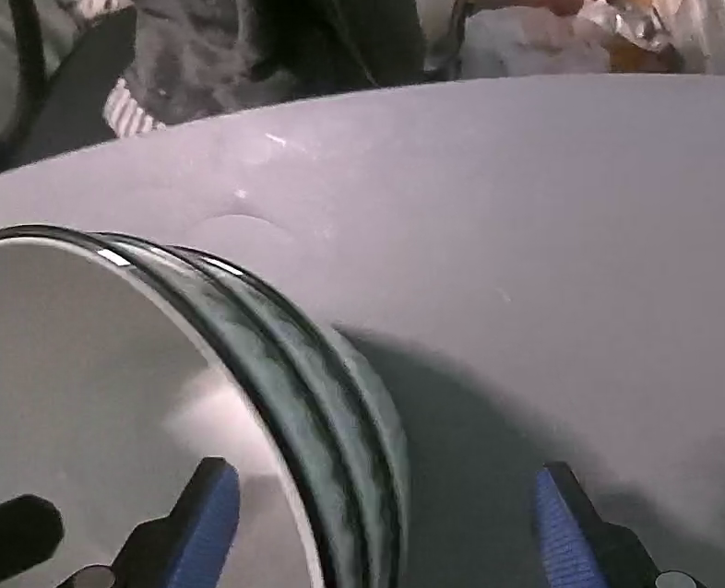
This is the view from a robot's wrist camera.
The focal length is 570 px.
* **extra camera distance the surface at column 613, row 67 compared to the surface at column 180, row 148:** 376 mm
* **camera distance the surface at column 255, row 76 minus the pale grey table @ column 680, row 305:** 240 mm
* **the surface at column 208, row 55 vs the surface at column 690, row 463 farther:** the surface at column 208, row 55
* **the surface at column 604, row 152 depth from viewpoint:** 145 mm
